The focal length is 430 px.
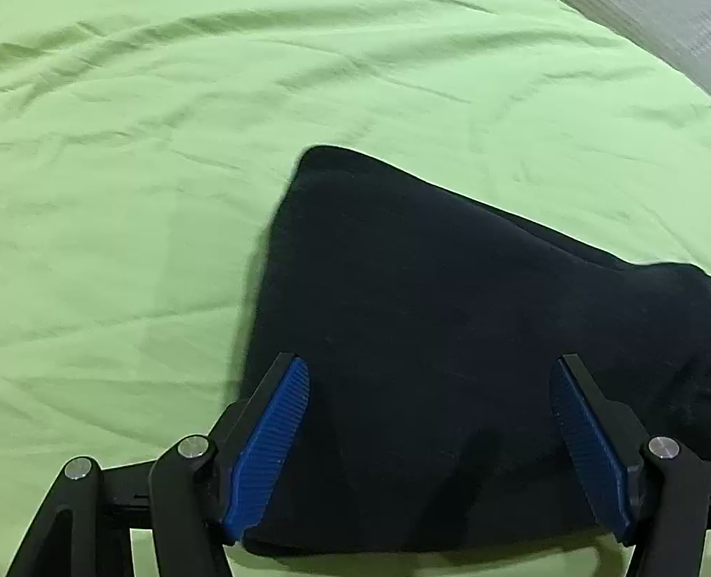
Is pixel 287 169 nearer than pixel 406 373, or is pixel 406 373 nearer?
pixel 406 373

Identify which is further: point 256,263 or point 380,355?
point 256,263

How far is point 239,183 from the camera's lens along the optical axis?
225mm

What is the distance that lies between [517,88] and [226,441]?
354 mm

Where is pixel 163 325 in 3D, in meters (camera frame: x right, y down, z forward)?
(-0.088, 0.018, 0.185)

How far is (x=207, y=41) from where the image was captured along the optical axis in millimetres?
246

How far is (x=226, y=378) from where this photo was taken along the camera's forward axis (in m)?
0.183

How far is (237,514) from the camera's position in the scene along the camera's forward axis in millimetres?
69

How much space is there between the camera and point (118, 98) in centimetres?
21.3

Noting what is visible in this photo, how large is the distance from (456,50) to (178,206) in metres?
0.257

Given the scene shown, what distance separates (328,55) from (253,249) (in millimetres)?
156

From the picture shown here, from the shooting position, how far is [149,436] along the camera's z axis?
0.532 feet

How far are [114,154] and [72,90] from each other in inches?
2.42

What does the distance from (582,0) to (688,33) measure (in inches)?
10.04

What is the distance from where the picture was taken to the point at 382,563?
0.544 feet

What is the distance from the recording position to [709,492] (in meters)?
0.052

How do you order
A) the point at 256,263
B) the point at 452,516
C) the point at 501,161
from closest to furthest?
the point at 452,516 → the point at 256,263 → the point at 501,161

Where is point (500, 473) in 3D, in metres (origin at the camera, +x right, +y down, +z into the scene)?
(0.052, 0.072, 0.149)

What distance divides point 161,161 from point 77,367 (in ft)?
0.378

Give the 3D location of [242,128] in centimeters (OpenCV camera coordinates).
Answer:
(-6.8, -9.0, 23.5)

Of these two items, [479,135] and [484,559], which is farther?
[479,135]

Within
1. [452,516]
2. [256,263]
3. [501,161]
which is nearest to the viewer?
[452,516]

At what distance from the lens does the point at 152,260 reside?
0.196 meters
